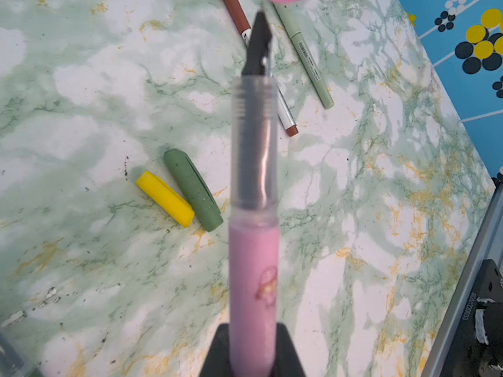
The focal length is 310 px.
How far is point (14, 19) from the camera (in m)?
0.186
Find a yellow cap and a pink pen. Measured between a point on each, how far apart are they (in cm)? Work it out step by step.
Yellow cap: at (150, 182), depth ≈ 19.4 cm
Pink pen: at (253, 122), depth ≈ 6.4 cm
Gap in the image plane ≈ 6.5 cm
Depth gap = 19.4 - 6.4 = 13.0 cm
Total distance = √(gap in the image plane² + depth gap²) = √(6.5² + 13.0²) = 14.5 cm
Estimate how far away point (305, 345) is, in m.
0.234
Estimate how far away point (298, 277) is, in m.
0.249
